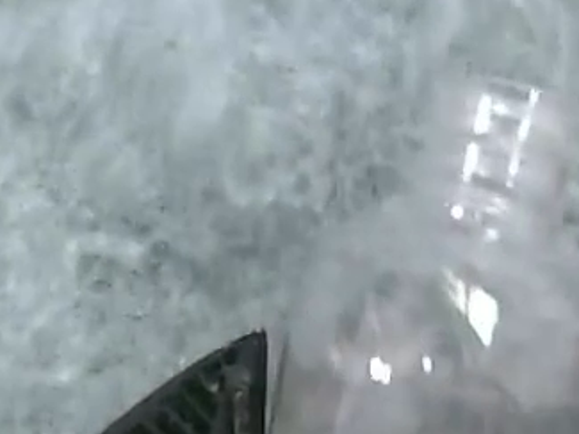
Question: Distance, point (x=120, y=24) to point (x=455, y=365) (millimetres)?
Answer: 70 millimetres.

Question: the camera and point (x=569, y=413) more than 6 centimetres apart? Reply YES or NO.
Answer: YES.

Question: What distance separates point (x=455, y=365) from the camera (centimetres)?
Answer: 12.1 centimetres.

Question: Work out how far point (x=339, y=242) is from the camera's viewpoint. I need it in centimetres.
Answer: 12.4 centimetres.

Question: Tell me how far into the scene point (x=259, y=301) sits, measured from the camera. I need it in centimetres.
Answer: 12.7 centimetres.

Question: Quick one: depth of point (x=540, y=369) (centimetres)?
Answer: 12.5 centimetres.

